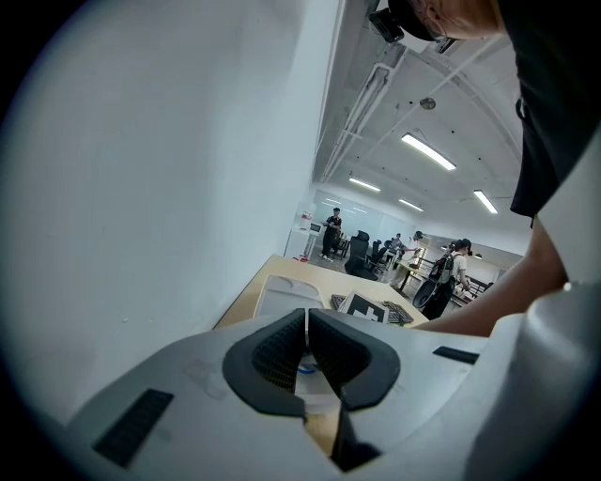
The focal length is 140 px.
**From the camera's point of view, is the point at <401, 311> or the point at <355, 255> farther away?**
point at <355, 255>

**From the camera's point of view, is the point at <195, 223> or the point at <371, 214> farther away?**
point at <371, 214>

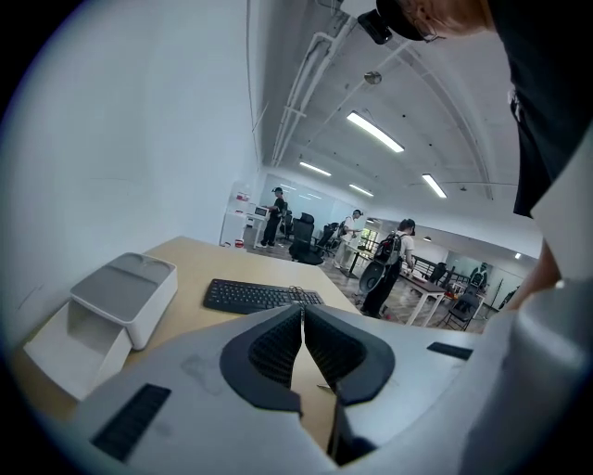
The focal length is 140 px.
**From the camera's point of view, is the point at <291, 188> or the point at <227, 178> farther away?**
point at <291, 188>

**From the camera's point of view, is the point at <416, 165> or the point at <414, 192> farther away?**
point at <414, 192>

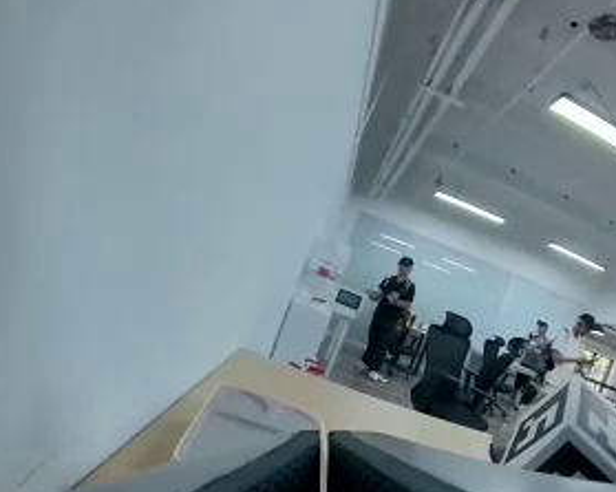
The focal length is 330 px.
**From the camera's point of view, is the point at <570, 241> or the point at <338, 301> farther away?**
point at <570, 241>

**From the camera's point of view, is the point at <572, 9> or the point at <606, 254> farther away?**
point at <606, 254>

